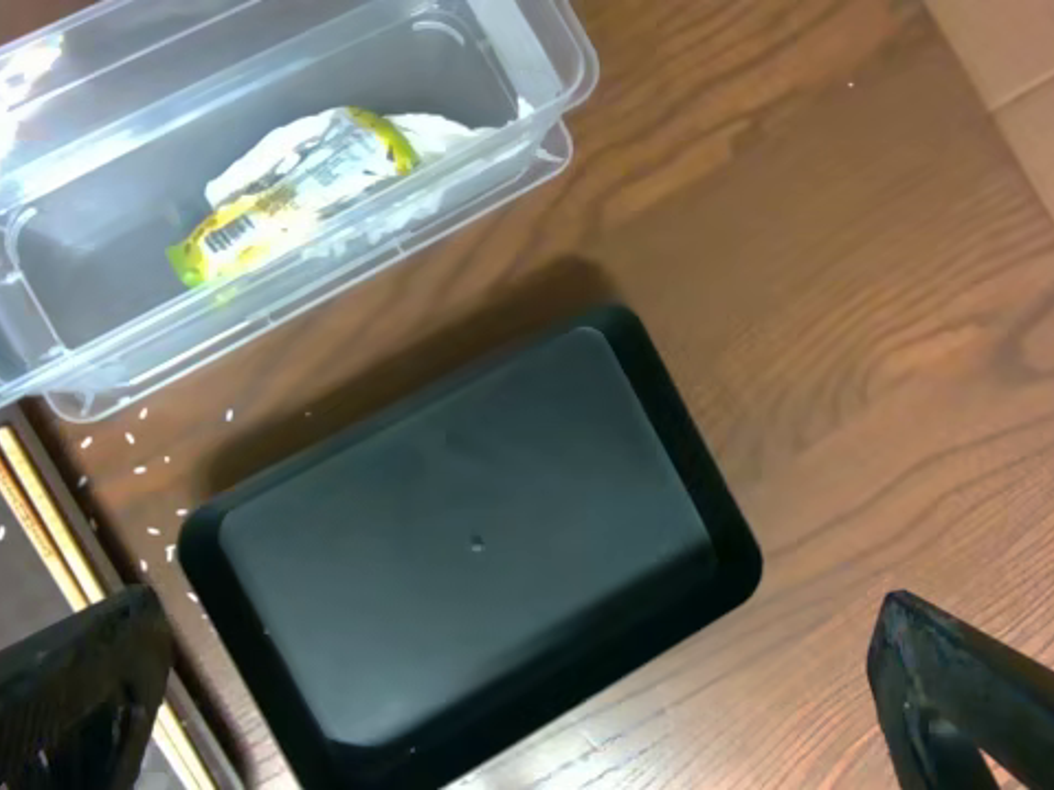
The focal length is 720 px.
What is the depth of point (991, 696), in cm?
7.1
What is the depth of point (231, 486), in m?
0.39
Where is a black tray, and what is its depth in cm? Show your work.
Pixel: (468, 558)
Opposite edges: (247, 683), (702, 444)
Apparent size = sqrt((702 - 247)**2 + (683 - 444)**2) = 514 px
Actual size ~ 27.9 cm
Distance = focal length * actual size / apparent size = 720 * 27.9 / 514 = 39.1 cm
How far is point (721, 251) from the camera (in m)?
0.44
